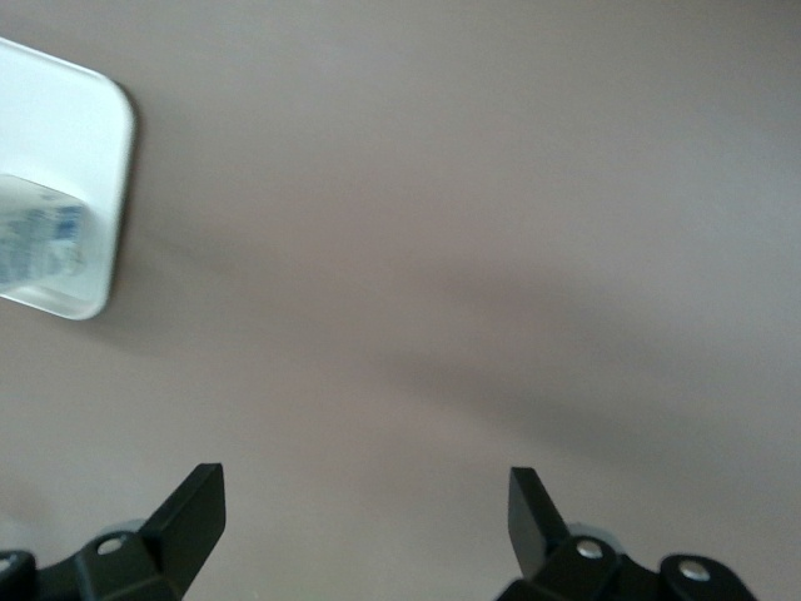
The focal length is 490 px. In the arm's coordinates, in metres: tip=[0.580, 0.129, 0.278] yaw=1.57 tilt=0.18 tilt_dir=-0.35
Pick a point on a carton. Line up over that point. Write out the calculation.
Carton: at (31, 251)
Going straight down, the gripper lands at: (407, 282)
Gap right in the picture: about -0.302 m
Gap up in the picture: about 0.037 m
Picture right, in the arm's axes = (cos(yaw), sin(yaw)) = (cos(1.57), sin(1.57)) = (0.001, 1.000)
Picture up, in the arm's axes = (-sin(yaw), cos(yaw)) = (-1.000, 0.001)
Move = gap right * picture right + gap up * picture up = -0.302 * (0.001, 1.000) + 0.037 * (-1.000, 0.001) = (-0.037, -0.302) m
New position = tip + move = (0.580, 0.129) + (-0.037, -0.302) = (0.543, -0.173) m
Distance to move = sqrt((-0.037)^2 + (-0.302)^2) = 0.304 m
Lined up to begin with (within 0.02 m)? 0.304 >= 0.02, so no
